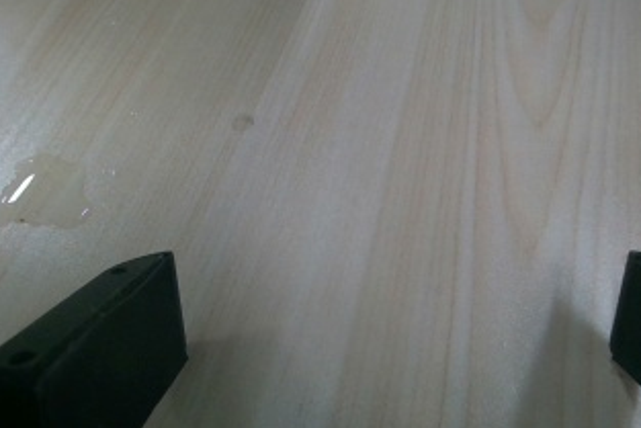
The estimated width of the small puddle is 21 millimetres.
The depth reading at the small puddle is 113 millimetres.
